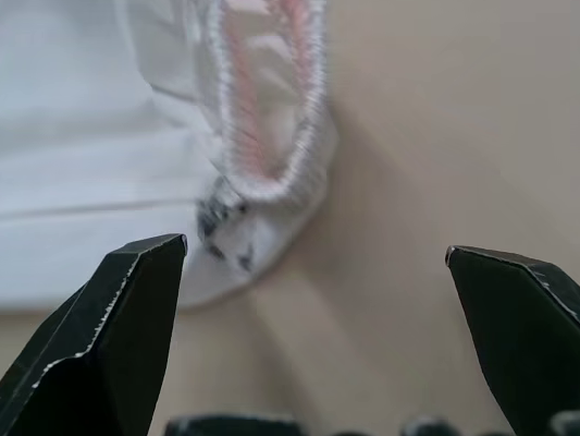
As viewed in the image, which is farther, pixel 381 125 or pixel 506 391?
pixel 381 125

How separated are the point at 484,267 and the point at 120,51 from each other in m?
0.176

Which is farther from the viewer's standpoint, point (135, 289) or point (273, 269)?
point (273, 269)

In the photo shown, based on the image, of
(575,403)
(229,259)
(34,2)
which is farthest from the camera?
(34,2)

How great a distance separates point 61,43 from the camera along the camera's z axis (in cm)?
20.1

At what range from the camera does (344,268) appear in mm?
130

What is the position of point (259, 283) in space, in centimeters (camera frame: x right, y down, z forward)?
(-0.9, 2.0, 12.9)

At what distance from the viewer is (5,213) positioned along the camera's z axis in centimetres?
15.7

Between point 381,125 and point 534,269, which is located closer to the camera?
point 534,269

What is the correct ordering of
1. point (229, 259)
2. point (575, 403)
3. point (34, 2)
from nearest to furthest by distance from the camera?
point (575, 403), point (229, 259), point (34, 2)

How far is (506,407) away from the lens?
3.04 inches

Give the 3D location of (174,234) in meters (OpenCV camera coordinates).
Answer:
(-0.026, 0.004, 0.098)

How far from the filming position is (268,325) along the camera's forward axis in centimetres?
12.3

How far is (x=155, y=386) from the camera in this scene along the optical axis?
0.074m

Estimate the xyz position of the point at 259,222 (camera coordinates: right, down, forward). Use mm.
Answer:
(-9, 2, 129)

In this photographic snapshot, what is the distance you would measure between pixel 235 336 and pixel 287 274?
24 millimetres

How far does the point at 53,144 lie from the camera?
172 mm

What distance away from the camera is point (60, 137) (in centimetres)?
17.4

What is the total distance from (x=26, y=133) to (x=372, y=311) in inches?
6.13

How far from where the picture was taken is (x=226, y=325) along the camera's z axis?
0.405 feet

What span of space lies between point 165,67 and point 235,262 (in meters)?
0.092

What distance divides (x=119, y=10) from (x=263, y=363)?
0.583 feet
